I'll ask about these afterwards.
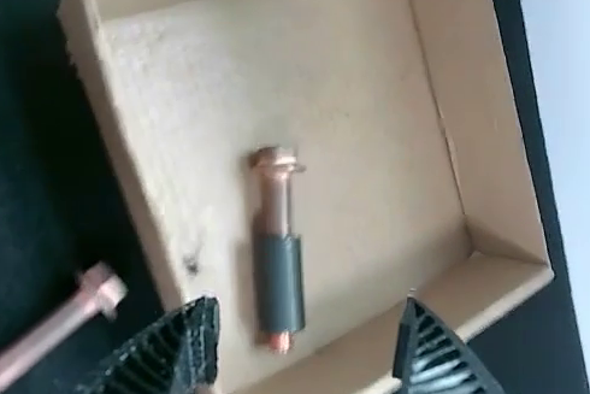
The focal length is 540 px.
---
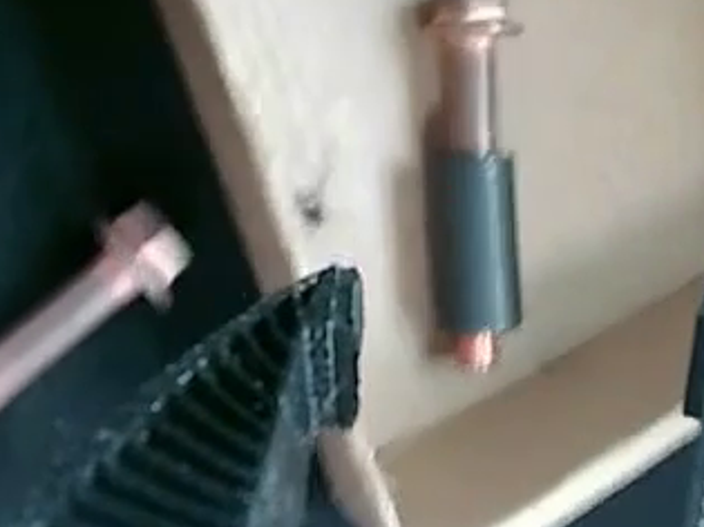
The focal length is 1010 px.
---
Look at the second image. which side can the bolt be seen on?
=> left
